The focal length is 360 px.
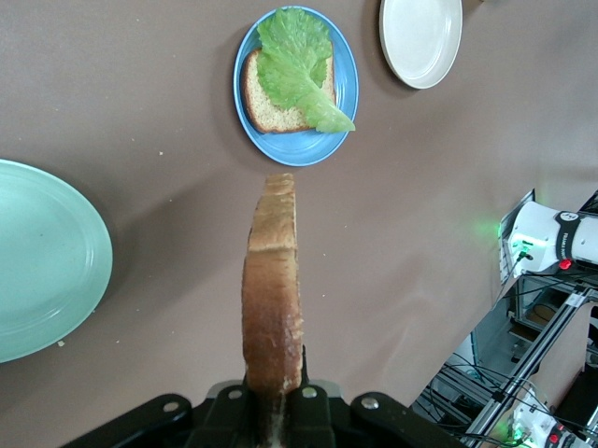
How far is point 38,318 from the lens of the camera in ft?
1.228

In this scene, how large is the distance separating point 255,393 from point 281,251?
0.049m

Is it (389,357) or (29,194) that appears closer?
(29,194)

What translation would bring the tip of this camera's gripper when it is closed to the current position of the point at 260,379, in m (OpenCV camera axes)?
(-0.003, -0.015, -0.051)

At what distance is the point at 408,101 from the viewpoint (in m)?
0.628

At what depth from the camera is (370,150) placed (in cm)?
60.3

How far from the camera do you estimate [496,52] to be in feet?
2.440

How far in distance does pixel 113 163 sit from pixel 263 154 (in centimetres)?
18.5

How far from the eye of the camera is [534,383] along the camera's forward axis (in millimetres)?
1451

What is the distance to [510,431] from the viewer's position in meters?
1.377

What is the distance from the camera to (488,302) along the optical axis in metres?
1.018

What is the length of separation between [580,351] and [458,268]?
139.7 centimetres

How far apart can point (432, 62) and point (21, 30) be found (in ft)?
1.884

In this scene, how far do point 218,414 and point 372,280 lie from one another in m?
0.610

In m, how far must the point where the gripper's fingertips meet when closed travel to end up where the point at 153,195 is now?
0.319

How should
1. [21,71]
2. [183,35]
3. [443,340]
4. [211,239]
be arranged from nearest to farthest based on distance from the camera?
[21,71]
[183,35]
[211,239]
[443,340]

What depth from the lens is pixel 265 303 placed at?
0.109 metres

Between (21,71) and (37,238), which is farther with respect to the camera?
(37,238)

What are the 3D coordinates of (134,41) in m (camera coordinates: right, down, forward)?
(-0.174, -0.193, 0.370)

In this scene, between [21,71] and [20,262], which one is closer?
[21,71]

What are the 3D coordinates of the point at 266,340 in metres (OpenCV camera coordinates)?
(-0.011, 0.034, 0.109)

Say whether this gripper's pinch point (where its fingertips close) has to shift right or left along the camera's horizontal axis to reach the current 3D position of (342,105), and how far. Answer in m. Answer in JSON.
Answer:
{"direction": "right", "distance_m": 0.068}

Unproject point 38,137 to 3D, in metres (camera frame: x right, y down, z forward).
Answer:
(-0.253, -0.087, 0.344)

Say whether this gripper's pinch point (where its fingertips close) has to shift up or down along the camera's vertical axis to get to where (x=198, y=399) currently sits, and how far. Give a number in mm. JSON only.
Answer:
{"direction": "down", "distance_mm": 190}

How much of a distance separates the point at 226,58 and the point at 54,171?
22.6 cm

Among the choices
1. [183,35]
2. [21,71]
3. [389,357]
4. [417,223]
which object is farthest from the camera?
[389,357]

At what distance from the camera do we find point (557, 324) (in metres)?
1.524
